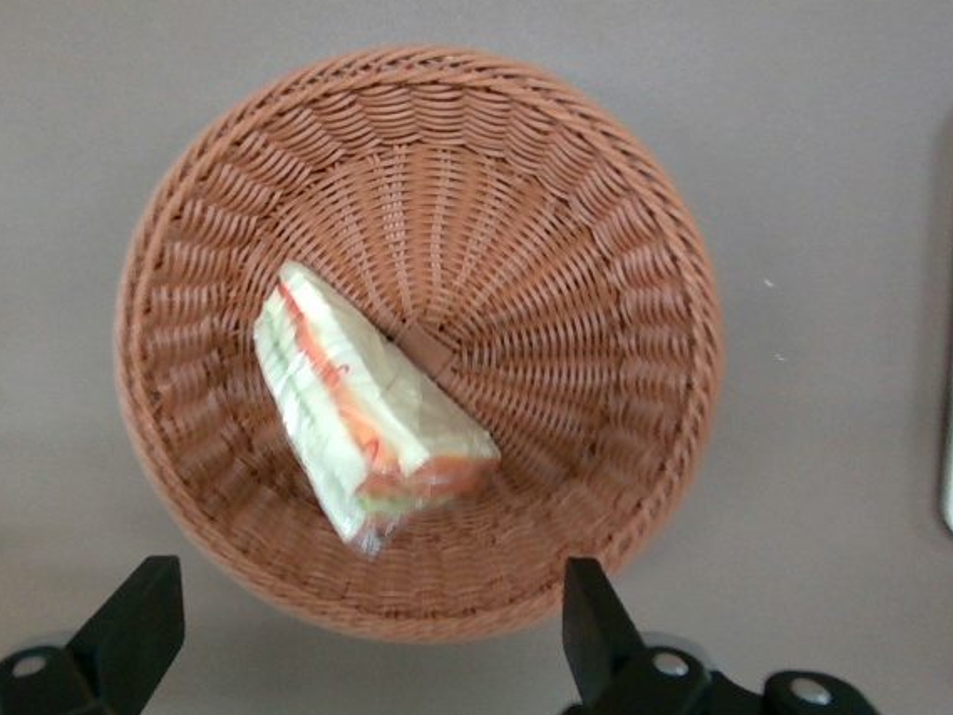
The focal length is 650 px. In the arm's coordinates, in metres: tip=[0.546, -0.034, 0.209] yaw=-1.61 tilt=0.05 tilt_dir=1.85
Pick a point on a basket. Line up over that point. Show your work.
Basket: pixel (506, 231)
Spot straight below the gripper: (403, 453)
Gap right in the image ≈ 0.048 m
Gap up in the image ≈ 0.085 m
Image right, in the arm's axes = (cos(yaw), sin(yaw)) = (cos(-1.61), sin(-1.61)) = (-0.039, -0.999)
Image up, in the arm's axes = (-sin(yaw), cos(yaw)) = (0.999, -0.039)
Move = gap right * image right + gap up * image up = 0.048 * (-0.039, -0.999) + 0.085 * (0.999, -0.039) = (0.083, -0.051) m
New position = tip + move = (0.546, -0.034) + (0.083, -0.051) = (0.629, -0.085) m
Distance to move = sqrt(0.083^2 + (-0.051)^2) = 0.097 m
Lined up already (within 0.02 m)? 0.097 >= 0.02, so no
